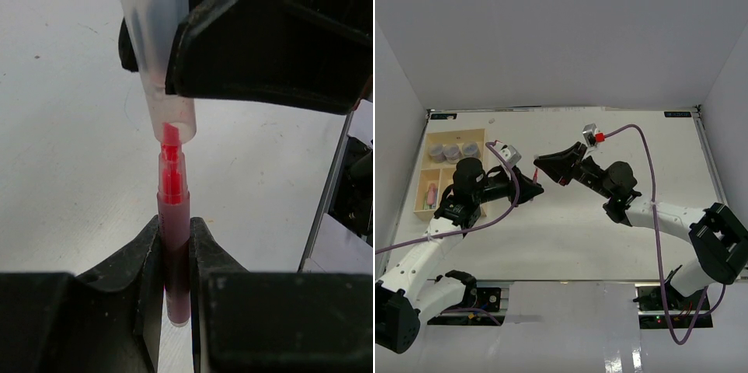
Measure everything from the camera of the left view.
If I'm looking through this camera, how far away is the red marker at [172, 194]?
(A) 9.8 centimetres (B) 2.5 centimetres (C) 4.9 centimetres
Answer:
A
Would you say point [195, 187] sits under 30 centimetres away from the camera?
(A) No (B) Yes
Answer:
A
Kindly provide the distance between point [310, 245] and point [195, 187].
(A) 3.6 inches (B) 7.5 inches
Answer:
B
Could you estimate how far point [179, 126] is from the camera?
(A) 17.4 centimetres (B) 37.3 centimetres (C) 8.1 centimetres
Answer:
C
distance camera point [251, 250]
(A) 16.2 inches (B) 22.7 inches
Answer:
A
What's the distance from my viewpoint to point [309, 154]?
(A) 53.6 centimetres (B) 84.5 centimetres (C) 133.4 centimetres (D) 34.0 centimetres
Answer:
A
